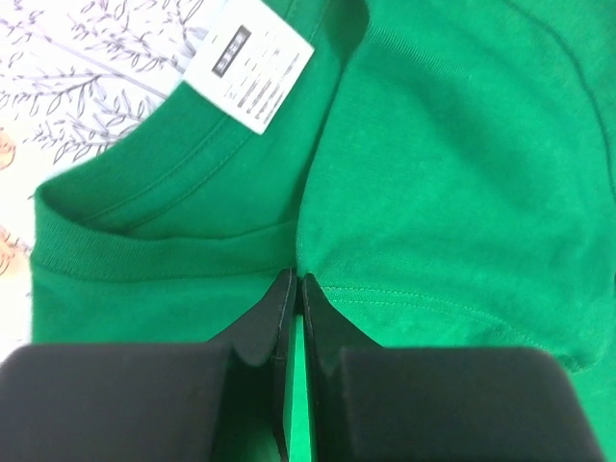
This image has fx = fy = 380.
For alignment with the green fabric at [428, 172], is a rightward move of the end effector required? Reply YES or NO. YES.
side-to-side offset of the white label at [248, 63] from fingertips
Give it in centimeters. Left: 1.4cm.
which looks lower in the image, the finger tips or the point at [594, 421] The point at [594, 421].
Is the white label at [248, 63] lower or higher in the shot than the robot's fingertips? Higher.
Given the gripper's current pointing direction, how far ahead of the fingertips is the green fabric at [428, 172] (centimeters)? Approx. 2.8cm.
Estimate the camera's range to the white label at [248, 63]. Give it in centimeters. Approx. 11.1cm.
